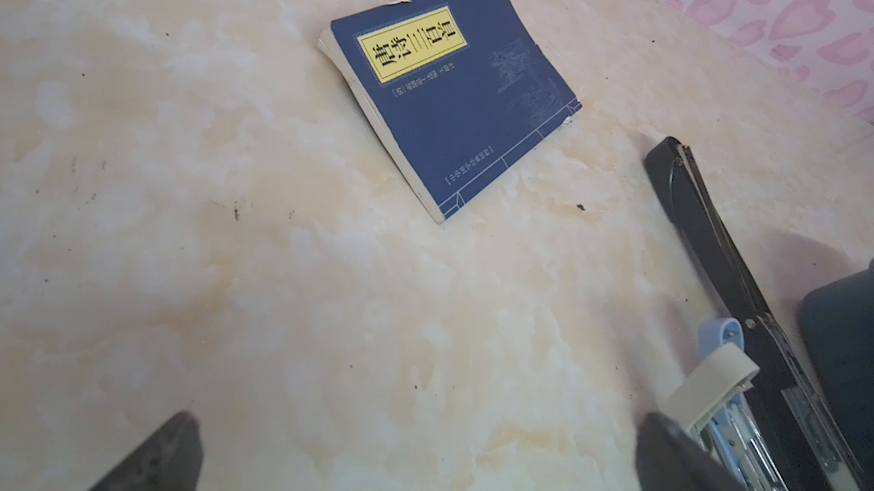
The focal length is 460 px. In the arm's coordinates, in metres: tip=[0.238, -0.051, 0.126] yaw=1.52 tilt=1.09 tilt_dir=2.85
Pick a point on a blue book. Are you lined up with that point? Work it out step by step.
Blue book: at (461, 91)
Going straight down, the gripper lands at: (283, 469)
Offset right in the picture ≈ 0.086 m
Offset up in the picture ≈ 0.209 m
Picture right, in the arm's axes = (cos(yaw), sin(yaw)) = (cos(1.52), sin(1.52)) = (0.051, 0.999)
Picture up, in the arm's axes = (-sin(yaw), cos(yaw)) = (-0.999, 0.051)
Move = offset right × picture right + offset up × picture up = 0.086 × (0.051, 0.999) + 0.209 × (-0.999, 0.051) = (-0.204, 0.097) m
Target = tip + move = (0.238, -0.051) + (-0.204, 0.097) = (0.034, 0.046) m
Distance to move = √((-0.204)² + 0.097²) = 0.226 m
Lined up (within 0.02 m)? 0.226 ≥ 0.02, so no
